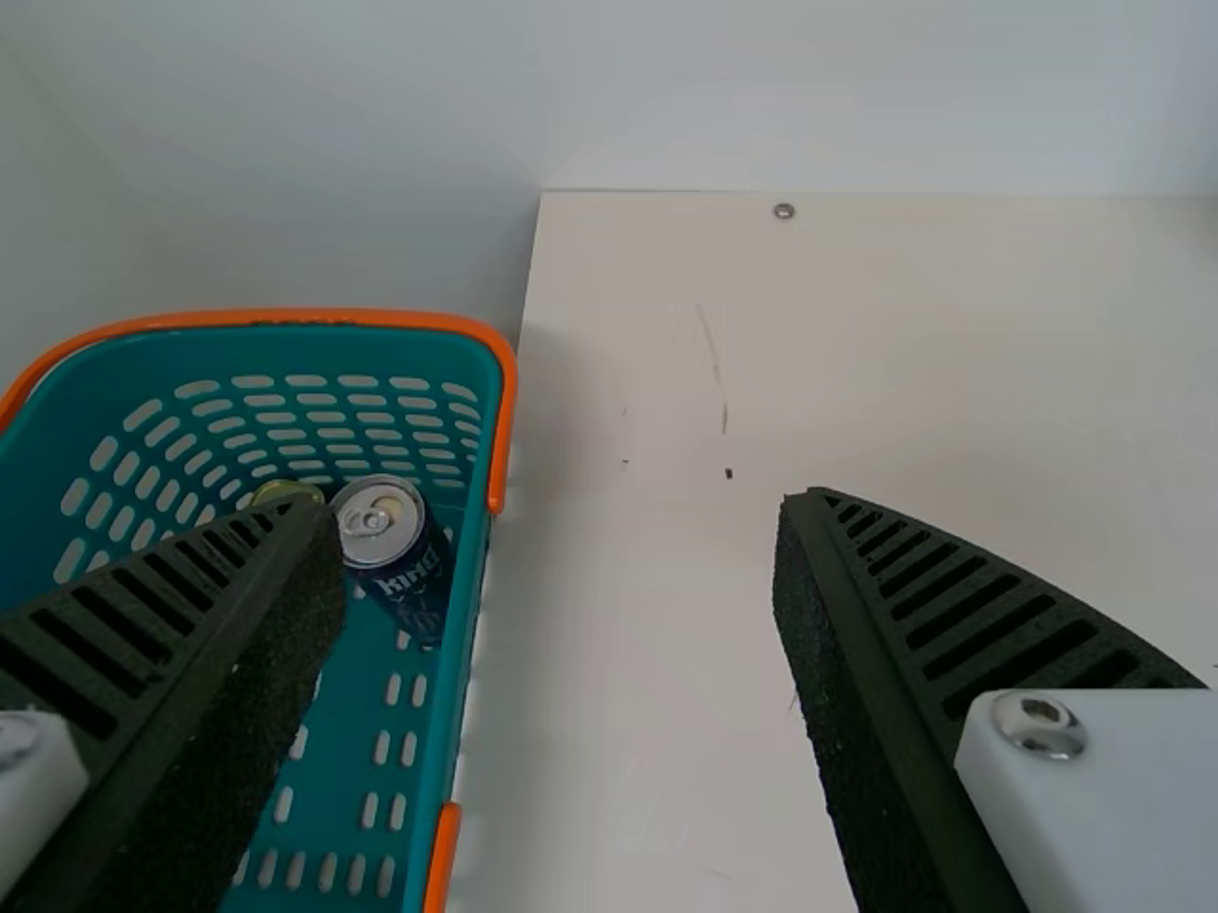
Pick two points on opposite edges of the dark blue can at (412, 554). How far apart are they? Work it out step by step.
True span ≈ 5.1 cm
Edges: (360, 584), (445, 536)
Apparent span = √((445 − 360)² + (584 − 536)²) = 98 px
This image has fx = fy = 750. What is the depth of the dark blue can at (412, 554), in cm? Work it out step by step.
Depth = focal length × true span / apparent span = 750 × 5.1 / 98 = 39.0 cm
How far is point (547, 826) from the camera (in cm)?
33.0
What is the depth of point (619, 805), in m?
0.33
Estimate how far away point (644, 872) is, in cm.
31.9
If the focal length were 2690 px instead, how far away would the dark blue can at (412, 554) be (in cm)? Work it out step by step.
Depth = focal length × true span / apparent span = 2690 × 5.1 / 98 = 140.0 cm
